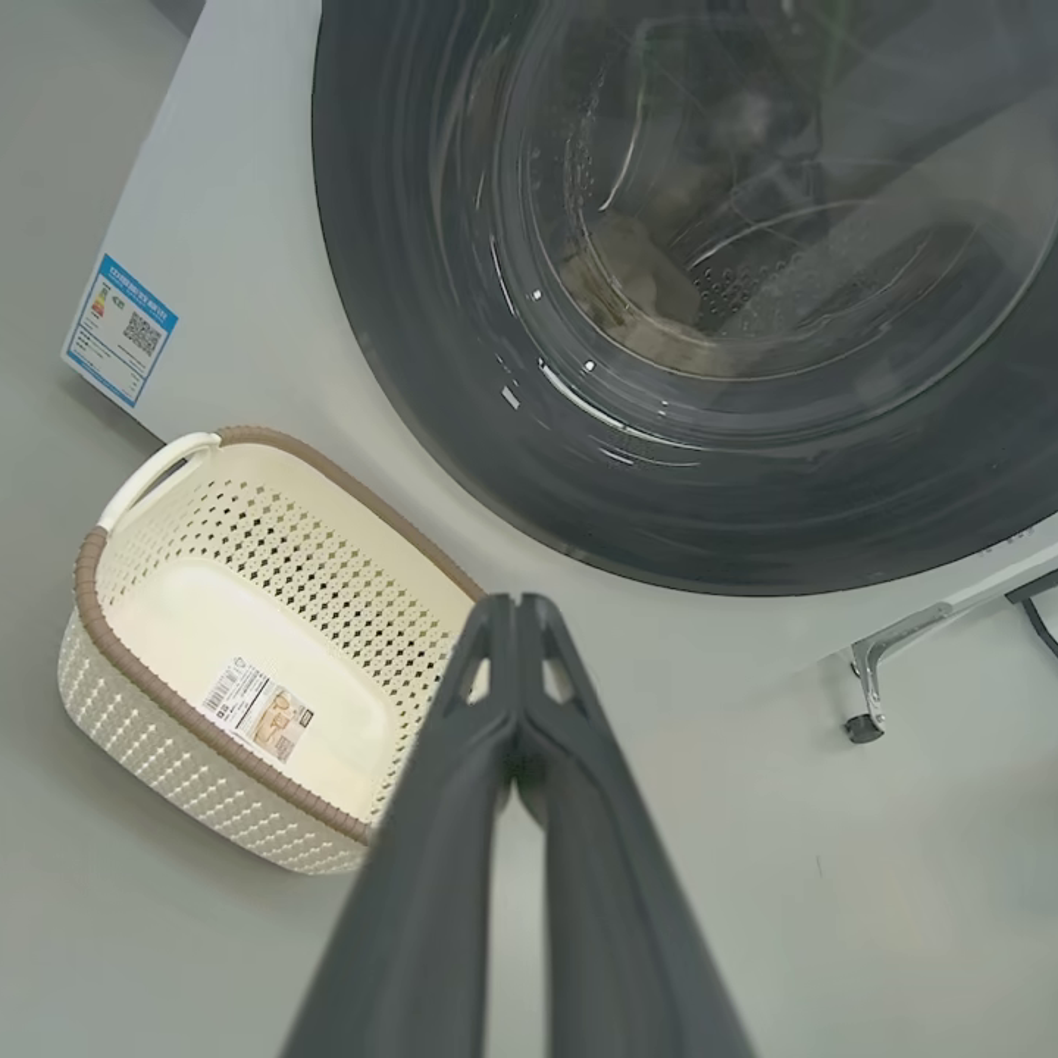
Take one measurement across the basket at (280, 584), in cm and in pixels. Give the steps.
Physical size ≈ 25.3 cm
Endpoints: (172, 801), (339, 467)
Size in the image = sqrt((339 - 172)^2 + (801 - 467)^2) = 373 px
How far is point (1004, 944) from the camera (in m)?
1.22
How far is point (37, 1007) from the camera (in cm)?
37.8
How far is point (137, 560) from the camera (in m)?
0.51
